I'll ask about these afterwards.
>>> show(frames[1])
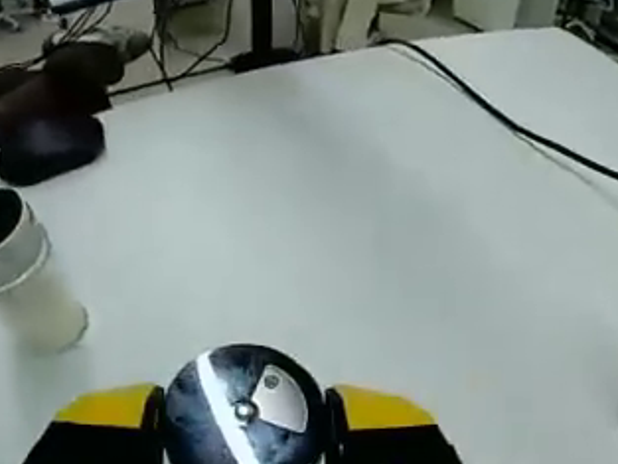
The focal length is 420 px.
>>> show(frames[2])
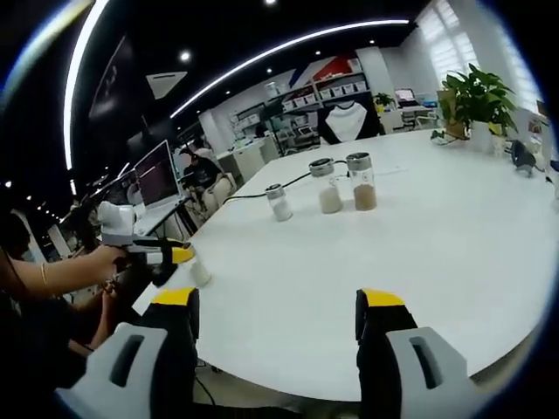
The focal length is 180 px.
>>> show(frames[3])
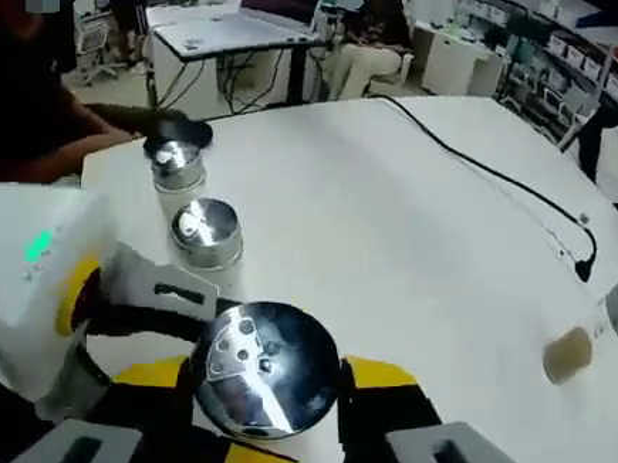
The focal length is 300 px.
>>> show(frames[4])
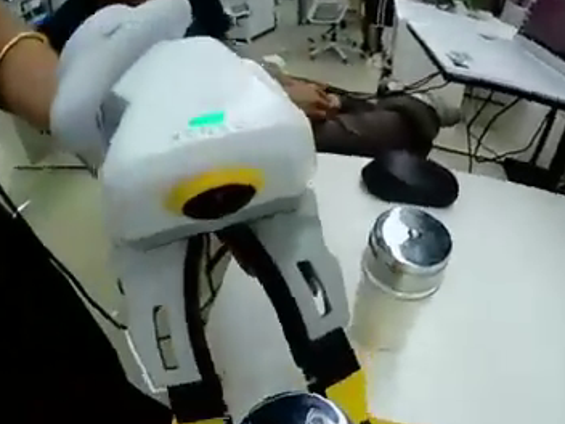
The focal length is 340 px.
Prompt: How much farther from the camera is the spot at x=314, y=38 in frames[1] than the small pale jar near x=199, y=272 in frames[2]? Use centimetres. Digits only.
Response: 151.1

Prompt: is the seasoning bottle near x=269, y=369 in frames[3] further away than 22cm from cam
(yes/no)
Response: no

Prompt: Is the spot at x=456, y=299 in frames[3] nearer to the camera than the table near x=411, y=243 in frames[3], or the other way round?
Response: spot at x=456, y=299 in frames[3]

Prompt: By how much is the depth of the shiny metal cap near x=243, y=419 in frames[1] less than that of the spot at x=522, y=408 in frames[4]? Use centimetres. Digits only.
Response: 5.1

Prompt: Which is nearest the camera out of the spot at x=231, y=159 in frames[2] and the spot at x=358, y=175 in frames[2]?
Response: spot at x=358, y=175 in frames[2]

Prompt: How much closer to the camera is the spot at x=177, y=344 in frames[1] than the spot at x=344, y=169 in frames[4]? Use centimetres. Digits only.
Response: 15.7

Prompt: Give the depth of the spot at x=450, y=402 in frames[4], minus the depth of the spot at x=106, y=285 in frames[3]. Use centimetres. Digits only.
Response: 5.8

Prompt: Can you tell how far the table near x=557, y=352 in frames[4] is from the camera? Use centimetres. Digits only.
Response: 18.0

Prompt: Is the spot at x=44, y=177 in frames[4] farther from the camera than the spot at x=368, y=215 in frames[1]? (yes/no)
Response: yes

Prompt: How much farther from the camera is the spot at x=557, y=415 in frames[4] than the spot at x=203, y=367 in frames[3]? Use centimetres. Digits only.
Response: 4.8

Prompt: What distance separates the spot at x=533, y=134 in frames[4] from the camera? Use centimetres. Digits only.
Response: 146.9

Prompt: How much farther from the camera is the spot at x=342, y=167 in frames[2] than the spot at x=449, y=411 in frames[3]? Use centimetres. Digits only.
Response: 49.1

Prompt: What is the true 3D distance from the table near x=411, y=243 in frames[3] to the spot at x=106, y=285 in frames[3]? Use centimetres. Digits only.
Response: 28.9

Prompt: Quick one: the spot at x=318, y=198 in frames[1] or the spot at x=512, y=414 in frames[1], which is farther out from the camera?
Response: spot at x=318, y=198 in frames[1]

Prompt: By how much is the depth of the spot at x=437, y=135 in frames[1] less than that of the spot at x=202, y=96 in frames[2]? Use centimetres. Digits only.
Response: 397.1

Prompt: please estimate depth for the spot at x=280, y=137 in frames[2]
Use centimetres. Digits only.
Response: 469.7

